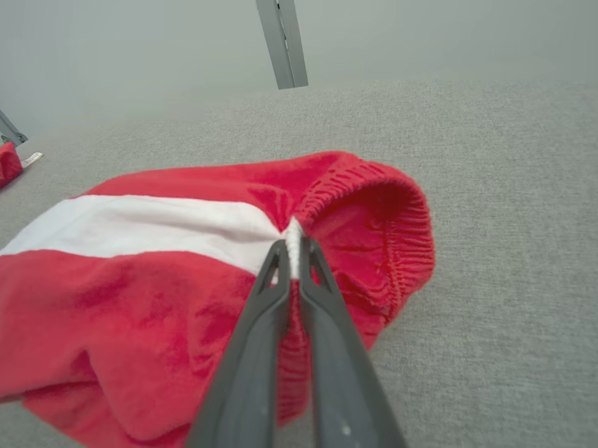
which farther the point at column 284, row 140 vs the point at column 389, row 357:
the point at column 284, row 140
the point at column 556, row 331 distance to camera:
13.4 centimetres
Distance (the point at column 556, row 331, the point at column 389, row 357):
7.2 centimetres
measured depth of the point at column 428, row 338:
14.2 centimetres
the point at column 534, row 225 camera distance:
16.8 centimetres
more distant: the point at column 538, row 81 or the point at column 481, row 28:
the point at column 481, row 28
